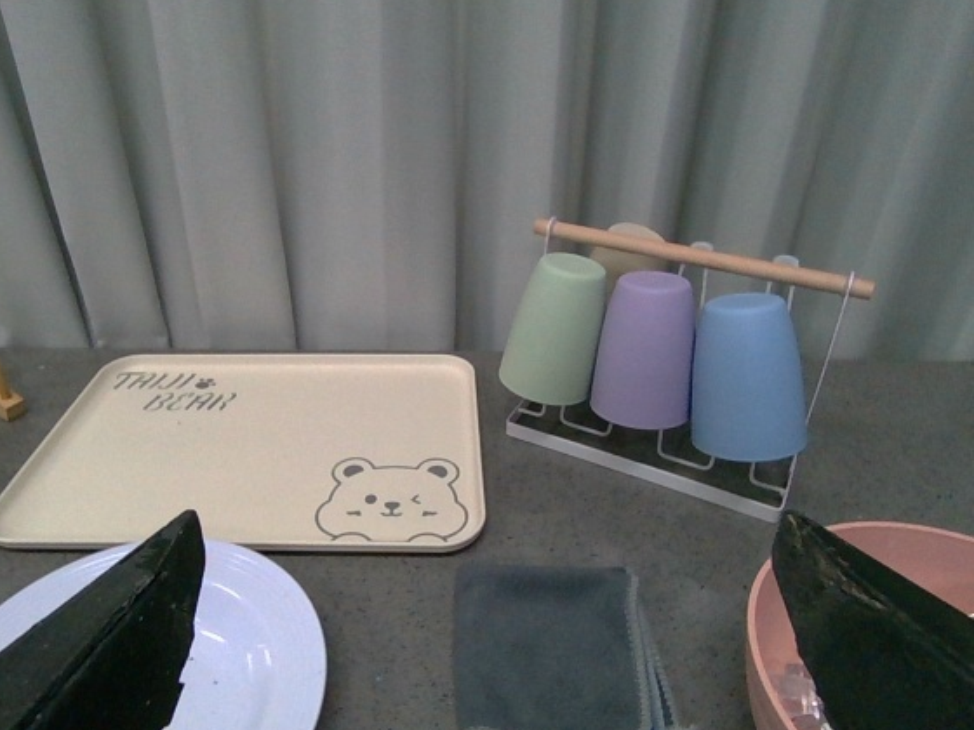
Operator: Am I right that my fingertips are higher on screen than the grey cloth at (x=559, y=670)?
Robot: yes
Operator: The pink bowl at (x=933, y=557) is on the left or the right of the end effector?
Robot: right
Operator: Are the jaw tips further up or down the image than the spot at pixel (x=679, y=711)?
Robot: up
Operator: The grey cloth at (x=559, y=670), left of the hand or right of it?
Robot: right
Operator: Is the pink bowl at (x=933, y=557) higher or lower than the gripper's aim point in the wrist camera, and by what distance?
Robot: 20.8 centimeters down
